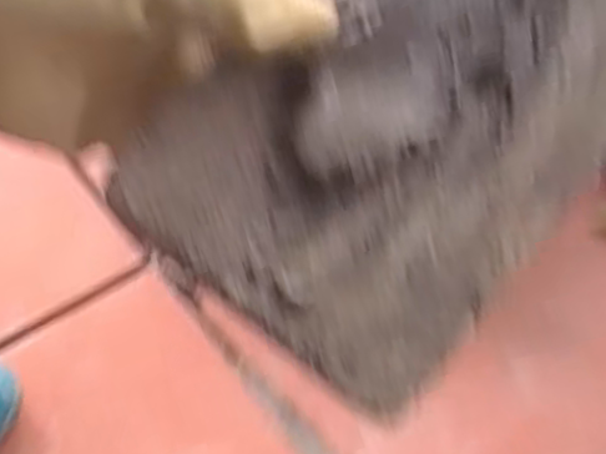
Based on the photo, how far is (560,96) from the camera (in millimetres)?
251

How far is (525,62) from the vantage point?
0.253 metres

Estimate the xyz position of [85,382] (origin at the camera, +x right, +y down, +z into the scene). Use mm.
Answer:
(-169, 121, 676)

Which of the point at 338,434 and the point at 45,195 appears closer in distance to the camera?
the point at 338,434

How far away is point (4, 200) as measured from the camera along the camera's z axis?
2.629ft

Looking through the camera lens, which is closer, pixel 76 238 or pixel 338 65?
pixel 338 65

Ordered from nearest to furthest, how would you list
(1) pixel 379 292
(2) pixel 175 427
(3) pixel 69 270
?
(1) pixel 379 292, (2) pixel 175 427, (3) pixel 69 270

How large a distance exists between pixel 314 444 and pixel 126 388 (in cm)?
14.8

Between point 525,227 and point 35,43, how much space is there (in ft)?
0.455

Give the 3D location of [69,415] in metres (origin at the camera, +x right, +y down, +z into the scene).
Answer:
(-0.177, 0.143, 0.657)

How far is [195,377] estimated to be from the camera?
26.97 inches

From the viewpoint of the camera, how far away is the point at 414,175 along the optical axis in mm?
234

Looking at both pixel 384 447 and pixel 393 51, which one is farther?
pixel 384 447

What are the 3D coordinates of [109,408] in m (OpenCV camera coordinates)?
(-0.147, 0.138, 0.664)

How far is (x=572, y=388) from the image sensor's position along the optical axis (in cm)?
70.8

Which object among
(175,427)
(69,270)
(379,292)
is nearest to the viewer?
(379,292)

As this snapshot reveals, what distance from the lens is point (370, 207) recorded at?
233mm

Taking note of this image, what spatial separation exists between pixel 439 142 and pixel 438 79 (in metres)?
0.017

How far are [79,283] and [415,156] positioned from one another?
1.832ft

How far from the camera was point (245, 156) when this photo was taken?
9.43 inches

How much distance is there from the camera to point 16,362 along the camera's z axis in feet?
2.242

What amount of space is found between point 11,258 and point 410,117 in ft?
1.951

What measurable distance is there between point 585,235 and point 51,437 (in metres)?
0.483
